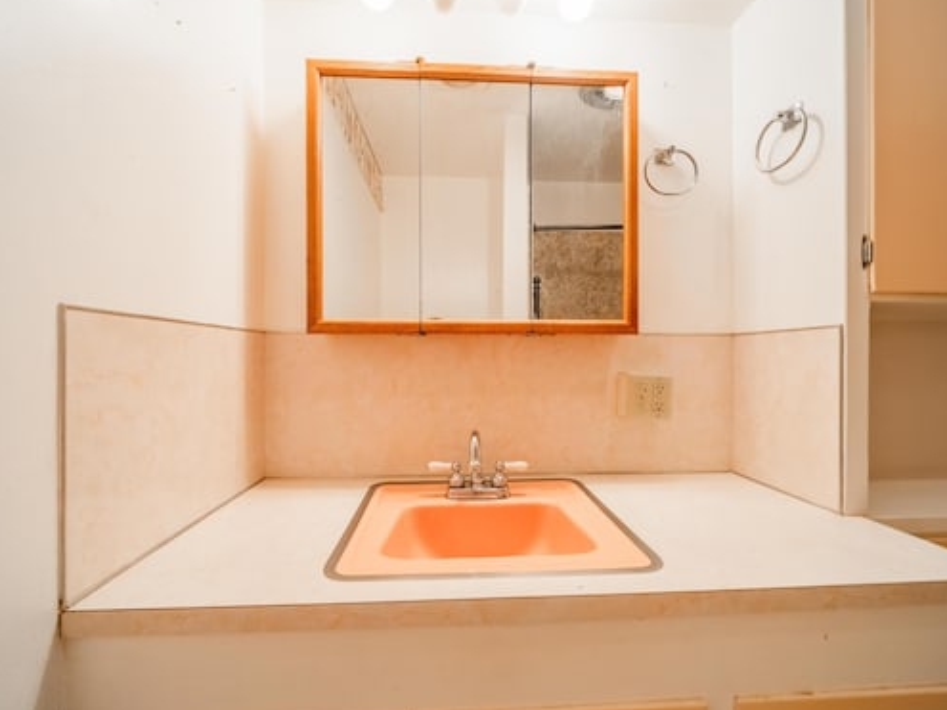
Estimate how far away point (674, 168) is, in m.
1.201
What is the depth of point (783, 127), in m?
1.005
